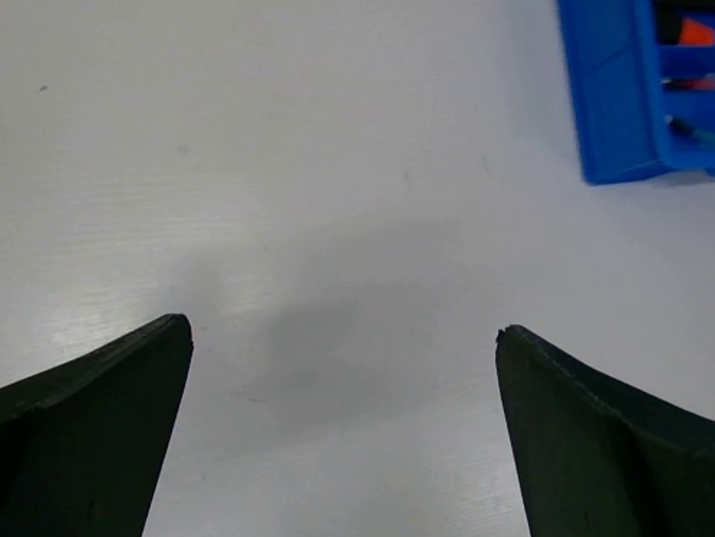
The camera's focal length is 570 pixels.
> closer one? the surface at 72,475 / the surface at 421,125
Depth-wise, of the surface at 72,475 and the surface at 421,125, the nearer is the surface at 72,475.
> what is distance of the surface at 684,339 to the camera
Report lengths in metres. Roughly is fine.
The depth of the surface at 684,339 is 0.46m.
> Find the distance between the surface at 345,68 and the camera. Report lengths in metres. Roughly is fine.
The z-distance from the camera to the surface at 345,68 is 0.39m.
